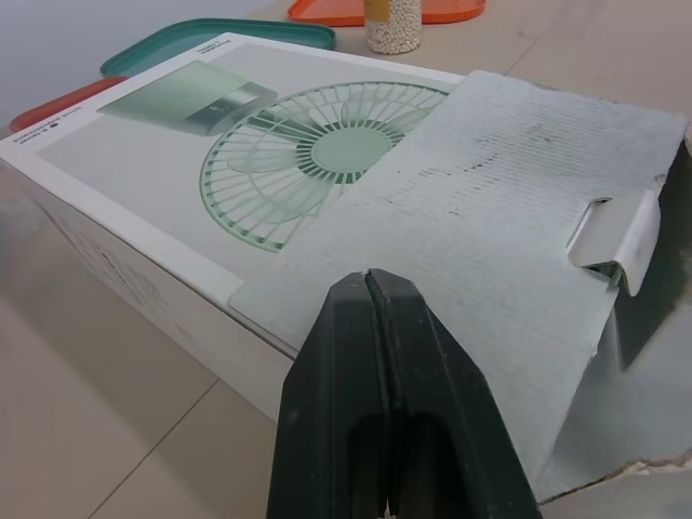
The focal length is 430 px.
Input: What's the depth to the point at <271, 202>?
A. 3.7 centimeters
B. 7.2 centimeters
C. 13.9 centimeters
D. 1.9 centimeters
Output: C
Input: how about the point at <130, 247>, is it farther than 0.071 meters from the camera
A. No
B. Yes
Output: B
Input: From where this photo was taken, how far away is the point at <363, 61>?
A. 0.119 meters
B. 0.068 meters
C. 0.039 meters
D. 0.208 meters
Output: D
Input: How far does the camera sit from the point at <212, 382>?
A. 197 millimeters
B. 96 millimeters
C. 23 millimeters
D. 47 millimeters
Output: A
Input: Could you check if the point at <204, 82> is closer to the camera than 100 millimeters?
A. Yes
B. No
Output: B
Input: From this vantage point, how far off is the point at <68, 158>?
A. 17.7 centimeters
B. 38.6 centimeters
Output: A
